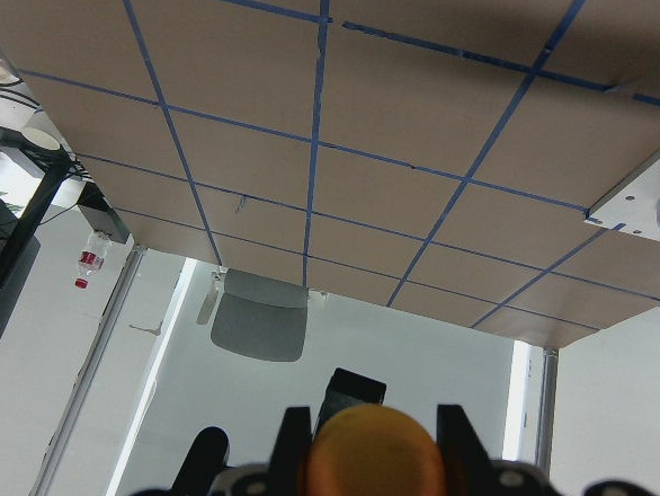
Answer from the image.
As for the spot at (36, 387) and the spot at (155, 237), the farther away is the spot at (36, 387).
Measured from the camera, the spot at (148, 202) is 4ft away.
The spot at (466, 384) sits 8ft from the camera.
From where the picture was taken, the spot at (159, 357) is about 8ft away.
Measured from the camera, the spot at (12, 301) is 4ft away.
